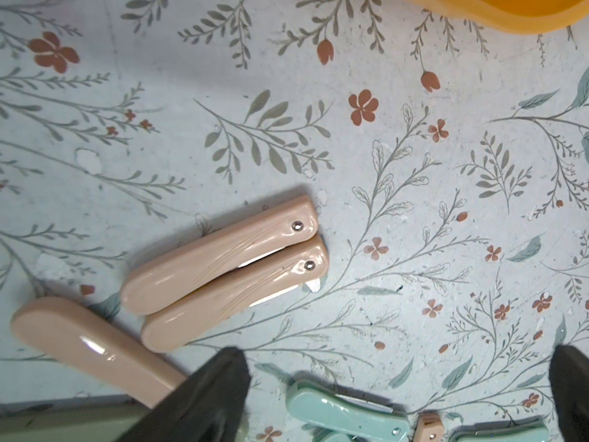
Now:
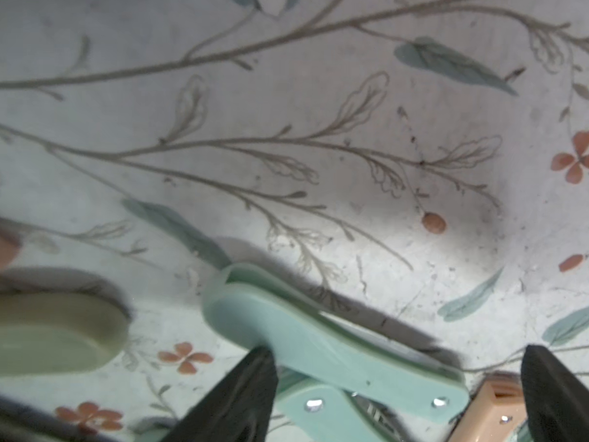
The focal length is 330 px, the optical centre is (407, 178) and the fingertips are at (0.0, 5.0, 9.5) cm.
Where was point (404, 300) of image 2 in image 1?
[372, 382]
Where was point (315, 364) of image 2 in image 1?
[335, 421]
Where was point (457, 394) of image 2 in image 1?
[404, 425]
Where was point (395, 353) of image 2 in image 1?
[371, 408]
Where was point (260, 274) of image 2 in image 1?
[309, 382]
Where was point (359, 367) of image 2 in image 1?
[355, 419]
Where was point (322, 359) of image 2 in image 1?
[338, 418]
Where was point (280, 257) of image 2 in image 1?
[316, 374]
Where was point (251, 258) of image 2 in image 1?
[304, 376]
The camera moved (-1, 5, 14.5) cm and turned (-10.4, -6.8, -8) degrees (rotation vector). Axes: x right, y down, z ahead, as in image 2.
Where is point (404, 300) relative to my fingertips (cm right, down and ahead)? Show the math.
In image 1: (372, 382)
Lens distortion: small, but non-square pixels can throw off triangulation
Depth ≈ 10.2 cm
Right of the camera ≈ -0.1 cm
Down from the camera ≈ 3.5 cm
Offset = (right, down, depth) − fingertips = (-0.1, 3.5, 10.2) − (0.0, 5.0, 9.5) = (-0.1, -1.5, 0.7) cm
Between the fingers? maybe
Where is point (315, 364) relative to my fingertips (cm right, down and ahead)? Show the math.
In image 1: (335, 421)
Lens distortion: small, but non-square pixels can throw off triangulation
Depth ≈ 10.2 cm
Right of the camera ≈ -2.8 cm
Down from the camera ≈ 5.4 cm
Offset = (right, down, depth) − fingertips = (-2.8, 5.4, 10.2) − (0.0, 5.0, 9.5) = (-2.8, 0.4, 0.7) cm
Between the fingers? maybe
